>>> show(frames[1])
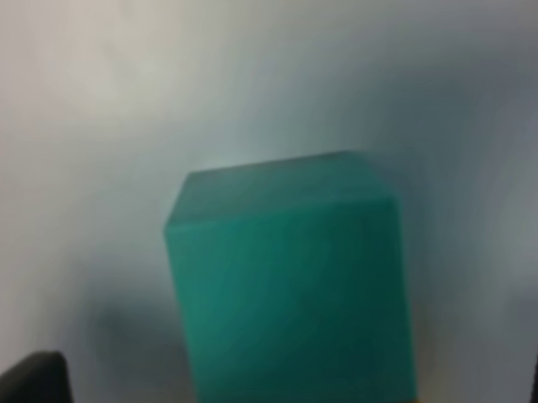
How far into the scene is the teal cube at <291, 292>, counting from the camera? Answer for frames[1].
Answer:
roughly 0.105 metres
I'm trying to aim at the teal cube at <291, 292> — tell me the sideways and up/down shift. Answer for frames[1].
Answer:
left 0.002 metres, up 0.023 metres
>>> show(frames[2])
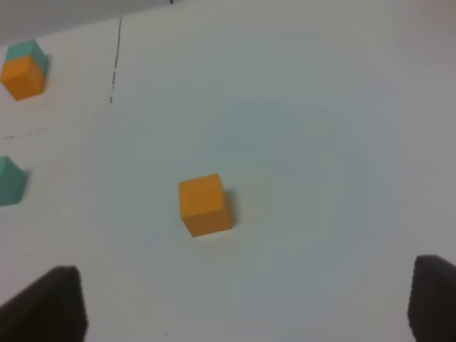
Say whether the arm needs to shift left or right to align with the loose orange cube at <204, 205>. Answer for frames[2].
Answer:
left
